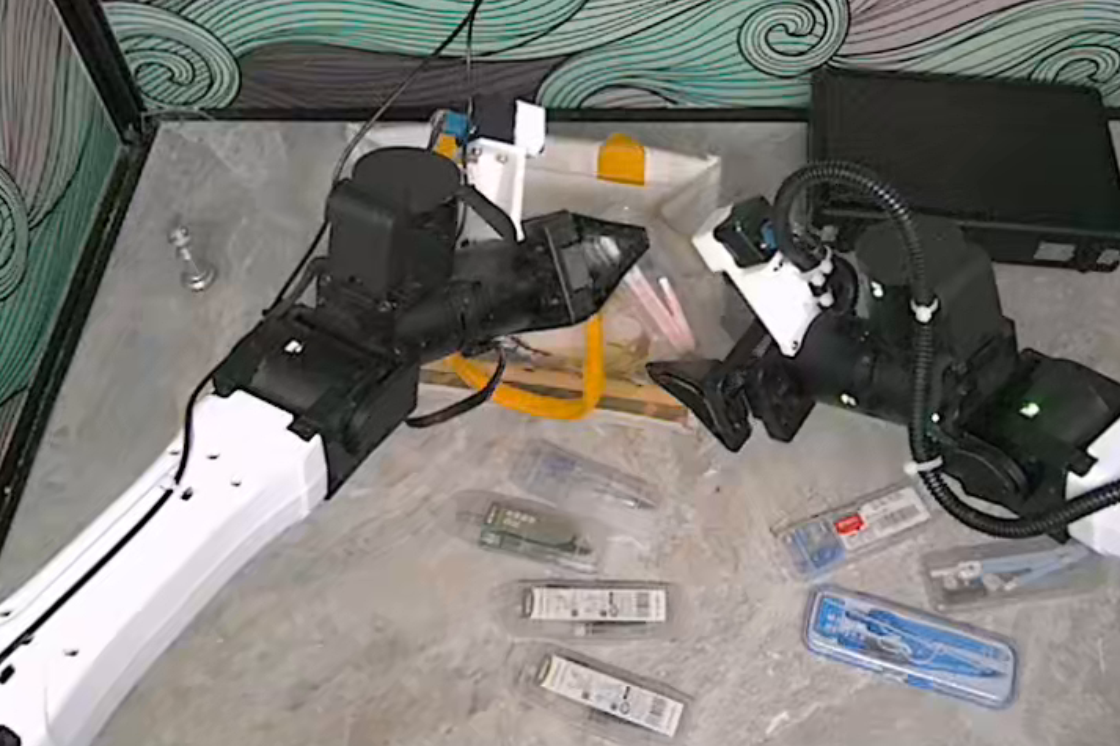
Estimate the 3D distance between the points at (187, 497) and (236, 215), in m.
0.69
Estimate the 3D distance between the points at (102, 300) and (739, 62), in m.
0.69
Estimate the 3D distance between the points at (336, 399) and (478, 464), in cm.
45.7
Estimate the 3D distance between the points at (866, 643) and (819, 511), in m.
0.12
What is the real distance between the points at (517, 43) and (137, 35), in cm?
39.7
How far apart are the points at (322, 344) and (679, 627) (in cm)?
43.8
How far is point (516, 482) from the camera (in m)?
0.96
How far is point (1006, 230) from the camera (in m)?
1.10
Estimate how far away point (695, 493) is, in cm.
95.4
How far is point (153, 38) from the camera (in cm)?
120.8
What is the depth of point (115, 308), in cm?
108.2
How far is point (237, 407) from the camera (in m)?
0.54
